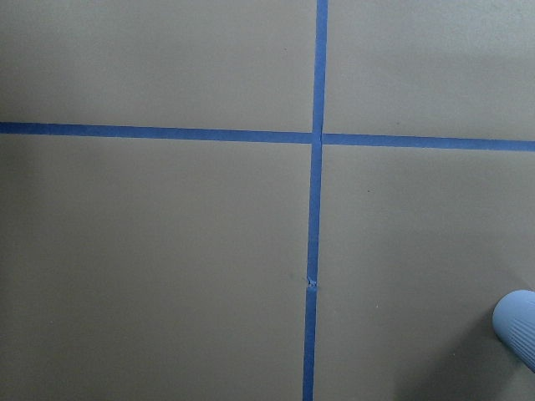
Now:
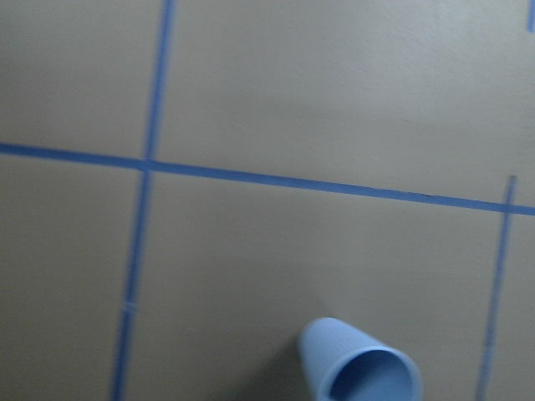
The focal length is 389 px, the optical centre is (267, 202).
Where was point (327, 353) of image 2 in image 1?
out of view
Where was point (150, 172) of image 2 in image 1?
[322, 145]
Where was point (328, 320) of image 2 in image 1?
[525, 292]
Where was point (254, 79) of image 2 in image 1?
[423, 33]
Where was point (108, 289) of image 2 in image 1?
[288, 268]
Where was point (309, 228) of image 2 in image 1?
[495, 192]
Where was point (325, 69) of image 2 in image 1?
[501, 12]
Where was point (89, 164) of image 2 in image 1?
[261, 143]
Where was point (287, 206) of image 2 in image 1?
[468, 170]
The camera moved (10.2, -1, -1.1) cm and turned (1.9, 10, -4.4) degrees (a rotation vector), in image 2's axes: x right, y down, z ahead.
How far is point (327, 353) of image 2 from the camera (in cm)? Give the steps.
Same point in image 1: out of view, so can't triangulate
Depth ≈ 32.8 cm
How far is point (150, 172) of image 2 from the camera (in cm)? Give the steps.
Same point in image 1: (322, 145)
Lens distortion: small
With the camera's turn undone = (322, 145) rotated by (-1.9, -10, 4.4) degrees = (257, 160)
Shift in x = 257 - 150 = 107 px
Pixels from centre = 257 - 267 = -10 px
Depth = (focal length × move right - pixels from centre × move ahead) / shift = (389 × 10.2 - (-10) × (-1.1)) / 107 = (3967.8 - 11) / 107 = 3956.8 / 107 = 37.0 cm
